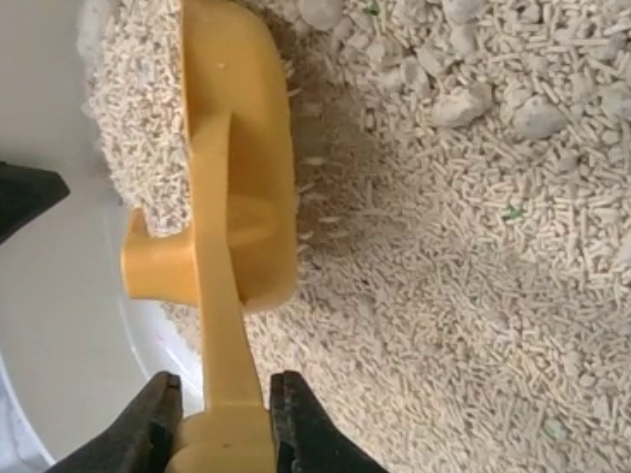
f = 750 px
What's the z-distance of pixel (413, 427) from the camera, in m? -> 0.277 m
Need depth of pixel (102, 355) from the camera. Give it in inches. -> 13.8 in
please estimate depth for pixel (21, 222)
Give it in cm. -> 30.8 cm
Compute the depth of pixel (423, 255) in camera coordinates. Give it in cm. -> 24.9 cm
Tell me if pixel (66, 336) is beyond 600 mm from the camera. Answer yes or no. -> No
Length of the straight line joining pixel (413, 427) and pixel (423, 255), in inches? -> 2.8 in
